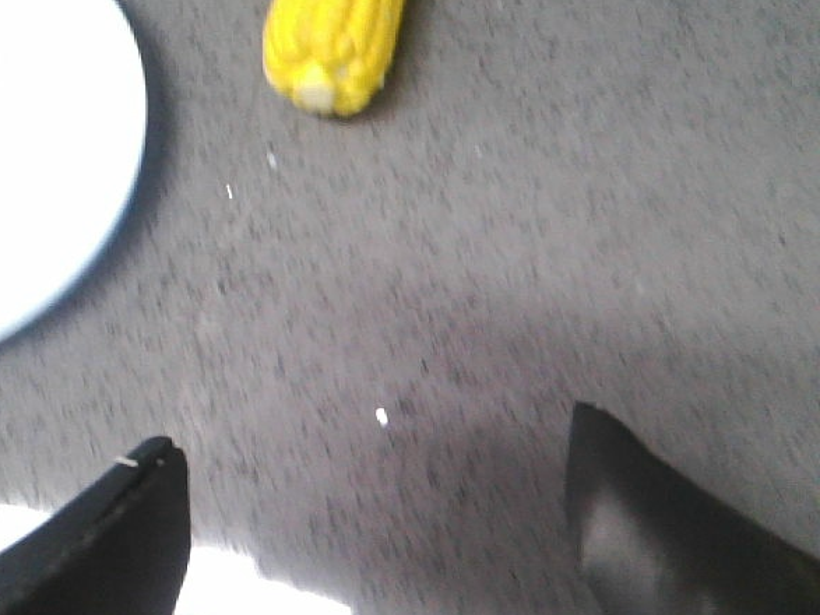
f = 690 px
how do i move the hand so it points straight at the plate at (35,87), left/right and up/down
In the plane at right angles to the fingers, the tool must move to align with the plate by 5.6 in left and 2.0 in up.
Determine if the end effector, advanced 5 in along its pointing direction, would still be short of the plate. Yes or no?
Yes
